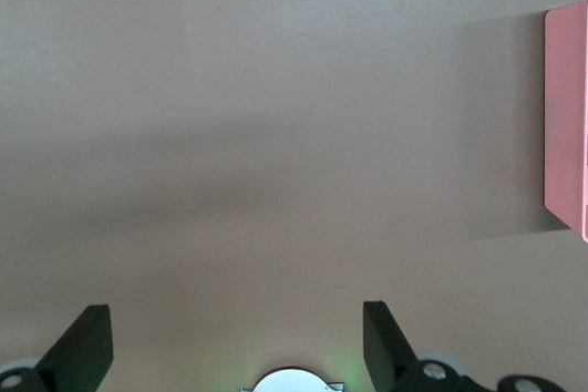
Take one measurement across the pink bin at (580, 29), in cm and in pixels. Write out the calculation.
True size ≈ 30.2 cm
Edges: (581, 1), (581, 235)
Size in pixels = 235 − 1 = 234 px
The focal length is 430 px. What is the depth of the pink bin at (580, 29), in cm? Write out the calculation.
Depth = focal length × true size / size in pixels = 430 × 30.2 / 234 = 55.5 cm
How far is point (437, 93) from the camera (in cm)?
63.0
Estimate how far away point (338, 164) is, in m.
0.660
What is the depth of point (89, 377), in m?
0.131
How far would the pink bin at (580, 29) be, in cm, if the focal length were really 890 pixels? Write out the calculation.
Depth = focal length × true size / size in pixels = 890 × 30.2 / 234 = 114.9 cm
